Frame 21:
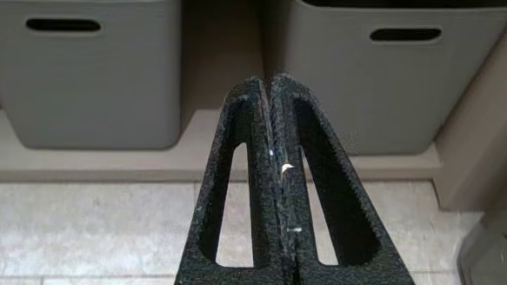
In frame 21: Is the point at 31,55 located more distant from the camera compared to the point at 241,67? no
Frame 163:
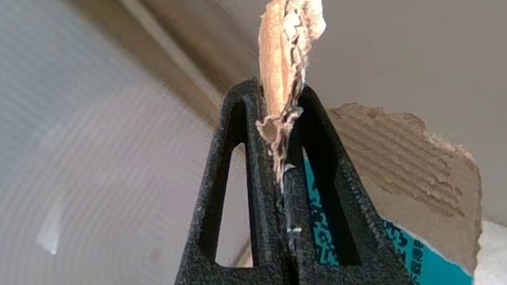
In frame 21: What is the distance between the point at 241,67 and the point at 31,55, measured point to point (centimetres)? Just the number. 38.1
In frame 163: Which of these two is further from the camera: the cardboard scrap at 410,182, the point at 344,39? point at 344,39
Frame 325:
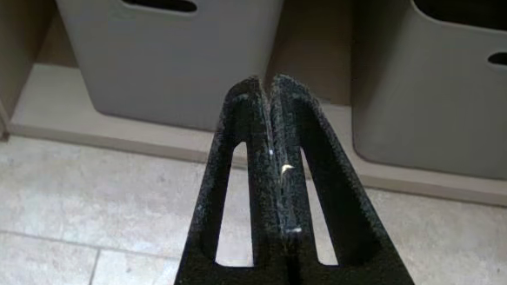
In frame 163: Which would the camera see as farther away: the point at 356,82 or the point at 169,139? point at 169,139
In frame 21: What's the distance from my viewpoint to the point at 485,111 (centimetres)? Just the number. 69.9
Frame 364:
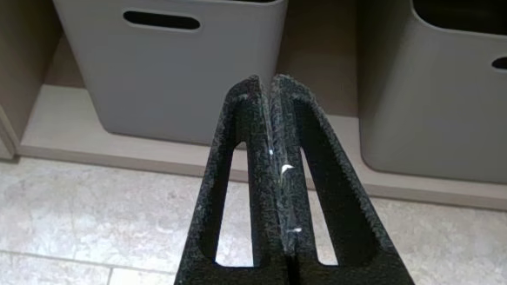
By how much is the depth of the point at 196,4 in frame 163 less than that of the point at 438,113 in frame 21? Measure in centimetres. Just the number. 11.2
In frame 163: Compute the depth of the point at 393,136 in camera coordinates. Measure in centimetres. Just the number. 16.4
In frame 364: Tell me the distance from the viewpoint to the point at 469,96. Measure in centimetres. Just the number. 59.5
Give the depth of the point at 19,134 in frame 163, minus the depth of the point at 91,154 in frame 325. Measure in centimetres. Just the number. -16.0
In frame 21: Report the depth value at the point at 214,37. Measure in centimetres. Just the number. 95.0
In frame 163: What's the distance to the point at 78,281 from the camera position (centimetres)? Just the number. 72.8
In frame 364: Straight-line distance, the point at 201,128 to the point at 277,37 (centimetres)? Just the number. 20.7
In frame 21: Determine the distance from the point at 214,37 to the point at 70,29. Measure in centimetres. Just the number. 37.7
